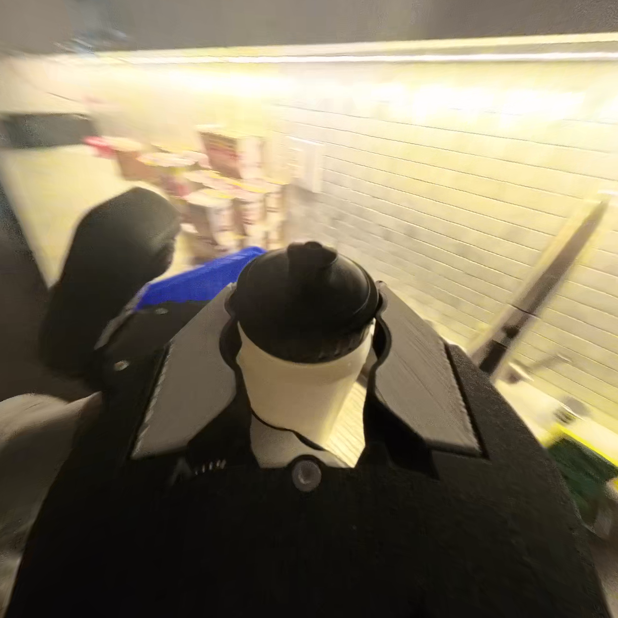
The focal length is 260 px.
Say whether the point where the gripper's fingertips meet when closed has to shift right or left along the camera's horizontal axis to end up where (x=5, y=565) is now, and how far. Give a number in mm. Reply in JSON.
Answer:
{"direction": "left", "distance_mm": 188}

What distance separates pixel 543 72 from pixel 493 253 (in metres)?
0.247

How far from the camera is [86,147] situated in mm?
1915

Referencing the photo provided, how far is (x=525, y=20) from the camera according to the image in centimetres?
13.2

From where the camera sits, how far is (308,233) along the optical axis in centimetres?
79.8

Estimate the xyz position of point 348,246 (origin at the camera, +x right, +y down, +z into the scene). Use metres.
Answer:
(0.107, -0.171, 0.708)

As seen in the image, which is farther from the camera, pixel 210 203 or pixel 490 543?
pixel 210 203

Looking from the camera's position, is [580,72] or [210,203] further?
[210,203]

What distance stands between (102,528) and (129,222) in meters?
0.095

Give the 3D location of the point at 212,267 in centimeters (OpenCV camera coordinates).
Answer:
(-23.3, -9.9, 62.8)

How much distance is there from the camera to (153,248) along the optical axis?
0.344 ft

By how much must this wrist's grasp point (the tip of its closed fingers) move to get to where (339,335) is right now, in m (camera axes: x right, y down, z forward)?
(0.013, 0.025, -0.046)

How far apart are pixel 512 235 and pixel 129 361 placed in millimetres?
555

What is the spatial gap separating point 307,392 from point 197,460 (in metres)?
0.067

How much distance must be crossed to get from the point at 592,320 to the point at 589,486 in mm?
253

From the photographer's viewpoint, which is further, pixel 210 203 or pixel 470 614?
pixel 210 203

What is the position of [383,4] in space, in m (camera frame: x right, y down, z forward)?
(0.049, -0.200, 0.170)

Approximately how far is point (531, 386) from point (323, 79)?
2.531 ft

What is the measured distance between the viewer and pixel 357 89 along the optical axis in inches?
20.21

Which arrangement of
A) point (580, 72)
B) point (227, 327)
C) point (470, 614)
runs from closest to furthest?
point (470, 614) < point (227, 327) < point (580, 72)

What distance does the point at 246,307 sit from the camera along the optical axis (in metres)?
0.112

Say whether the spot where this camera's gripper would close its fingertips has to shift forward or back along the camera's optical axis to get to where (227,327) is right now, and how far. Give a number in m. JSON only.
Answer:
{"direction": "back", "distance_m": 0.055}

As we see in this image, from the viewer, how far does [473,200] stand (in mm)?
457

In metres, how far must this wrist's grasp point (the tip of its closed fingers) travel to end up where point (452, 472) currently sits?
0.113

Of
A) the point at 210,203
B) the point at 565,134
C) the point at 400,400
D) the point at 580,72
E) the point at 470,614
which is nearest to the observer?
the point at 470,614

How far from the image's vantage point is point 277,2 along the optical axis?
22.1 centimetres

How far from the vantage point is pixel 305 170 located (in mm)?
688
